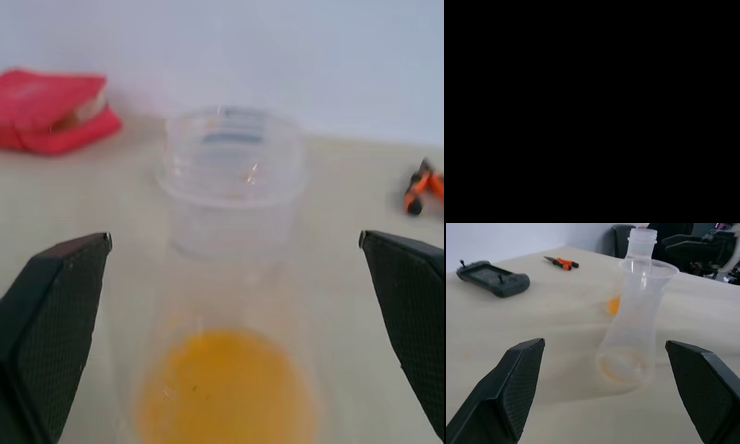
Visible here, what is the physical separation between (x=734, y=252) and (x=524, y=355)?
330mm

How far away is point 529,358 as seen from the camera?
77 mm

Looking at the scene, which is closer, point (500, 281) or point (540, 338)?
point (540, 338)

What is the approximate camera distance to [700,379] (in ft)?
0.235

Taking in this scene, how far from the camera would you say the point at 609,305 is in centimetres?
41.1

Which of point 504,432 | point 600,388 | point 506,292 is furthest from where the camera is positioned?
point 506,292

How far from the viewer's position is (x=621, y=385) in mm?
235

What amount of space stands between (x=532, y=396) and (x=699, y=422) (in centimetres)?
7.0

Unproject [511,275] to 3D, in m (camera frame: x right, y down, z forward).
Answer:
(-0.202, -0.143, 0.444)

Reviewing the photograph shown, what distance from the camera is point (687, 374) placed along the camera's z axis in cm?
8.1

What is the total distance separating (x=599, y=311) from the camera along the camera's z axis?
384 mm

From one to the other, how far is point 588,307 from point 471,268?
35.8cm

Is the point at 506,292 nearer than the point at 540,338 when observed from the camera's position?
No

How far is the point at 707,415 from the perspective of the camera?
0.067 m

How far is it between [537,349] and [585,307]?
0.320 metres

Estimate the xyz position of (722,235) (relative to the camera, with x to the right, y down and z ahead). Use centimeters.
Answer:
(19.1, -14.5, 26.5)

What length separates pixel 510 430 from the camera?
0.204 feet

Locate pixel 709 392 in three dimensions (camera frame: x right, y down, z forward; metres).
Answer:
(0.043, 0.022, 0.066)

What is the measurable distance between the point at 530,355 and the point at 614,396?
6.51 inches

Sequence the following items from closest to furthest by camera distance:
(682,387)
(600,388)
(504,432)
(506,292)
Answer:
(504,432), (682,387), (600,388), (506,292)

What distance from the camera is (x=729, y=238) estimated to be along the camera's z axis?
0.860 ft
